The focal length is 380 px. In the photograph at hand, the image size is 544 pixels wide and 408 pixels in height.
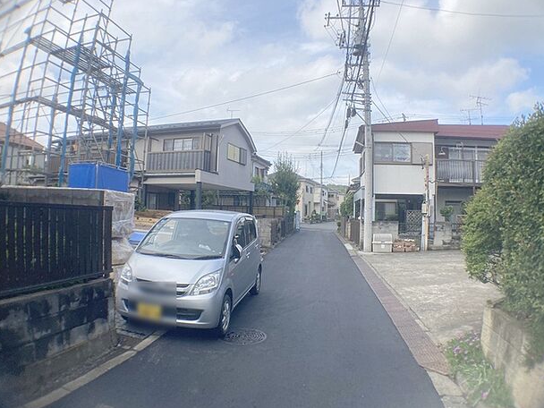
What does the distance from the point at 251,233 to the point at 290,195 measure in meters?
20.9

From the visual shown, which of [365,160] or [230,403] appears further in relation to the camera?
[365,160]

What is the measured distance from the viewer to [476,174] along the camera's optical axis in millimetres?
18236

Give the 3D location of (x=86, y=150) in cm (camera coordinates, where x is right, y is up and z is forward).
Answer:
(-648, 186, 1317)

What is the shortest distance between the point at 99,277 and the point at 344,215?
1129 inches

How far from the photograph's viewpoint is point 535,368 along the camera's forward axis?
290cm

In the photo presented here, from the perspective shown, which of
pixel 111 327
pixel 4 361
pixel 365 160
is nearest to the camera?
pixel 4 361

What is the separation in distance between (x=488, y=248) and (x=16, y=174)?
39.7ft

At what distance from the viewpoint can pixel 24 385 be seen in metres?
3.20

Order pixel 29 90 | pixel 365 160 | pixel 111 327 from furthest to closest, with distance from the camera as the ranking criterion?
pixel 365 160 > pixel 29 90 > pixel 111 327

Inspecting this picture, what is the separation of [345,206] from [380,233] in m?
16.1

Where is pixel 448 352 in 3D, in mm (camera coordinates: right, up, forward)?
(2048, -1727, 4369)

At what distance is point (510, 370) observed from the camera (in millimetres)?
3274

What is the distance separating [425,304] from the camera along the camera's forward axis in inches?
277

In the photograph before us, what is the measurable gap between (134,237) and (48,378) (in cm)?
529

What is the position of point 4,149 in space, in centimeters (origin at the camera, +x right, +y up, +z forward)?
(-696, 141, 979)

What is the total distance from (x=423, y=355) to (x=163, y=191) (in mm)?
17547

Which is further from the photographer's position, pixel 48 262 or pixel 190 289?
pixel 190 289

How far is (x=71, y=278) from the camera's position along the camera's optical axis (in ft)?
12.9

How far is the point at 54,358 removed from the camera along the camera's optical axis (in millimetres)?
3530

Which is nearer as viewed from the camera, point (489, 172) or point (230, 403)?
point (230, 403)

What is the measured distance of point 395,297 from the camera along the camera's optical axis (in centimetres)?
785

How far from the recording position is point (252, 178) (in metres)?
23.9
